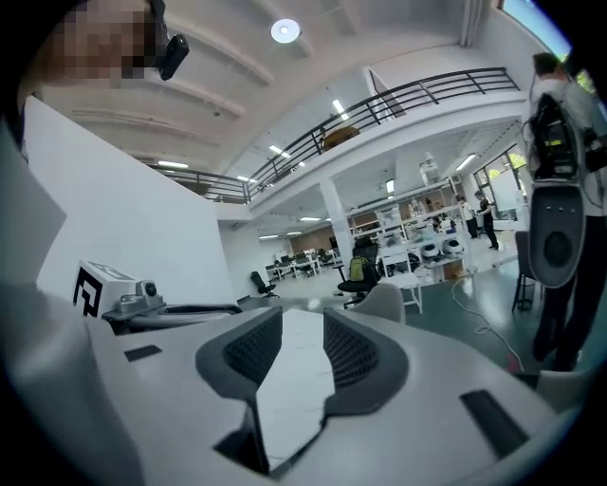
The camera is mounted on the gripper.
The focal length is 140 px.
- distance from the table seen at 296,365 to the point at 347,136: 3.7 m
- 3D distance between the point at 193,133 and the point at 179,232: 5.1 m
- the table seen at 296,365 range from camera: 0.4 m
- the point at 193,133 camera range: 3.5 m
